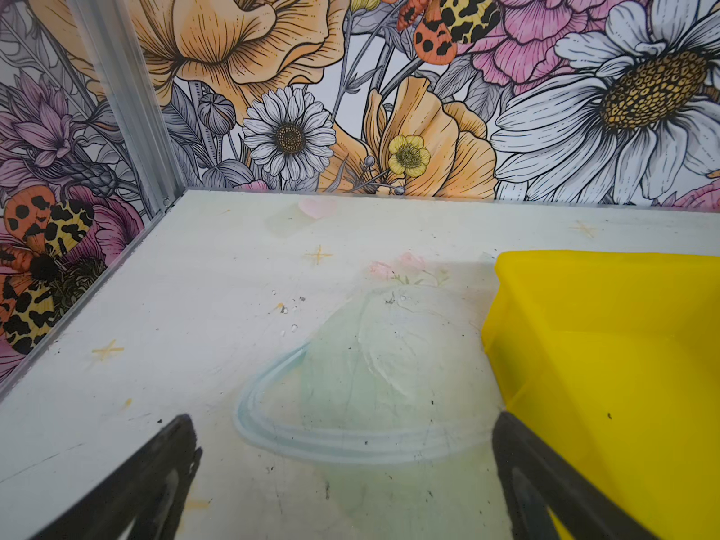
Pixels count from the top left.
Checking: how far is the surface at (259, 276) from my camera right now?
I'd estimate 305 millimeters.
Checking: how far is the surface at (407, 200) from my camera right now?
I'd estimate 423 millimeters.
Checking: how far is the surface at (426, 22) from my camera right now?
I'd estimate 340 millimeters.
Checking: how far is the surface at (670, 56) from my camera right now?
I'd estimate 356 millimeters.
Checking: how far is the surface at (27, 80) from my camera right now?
I'd estimate 259 millimeters.
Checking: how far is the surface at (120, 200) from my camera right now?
I'd estimate 380 millimeters.
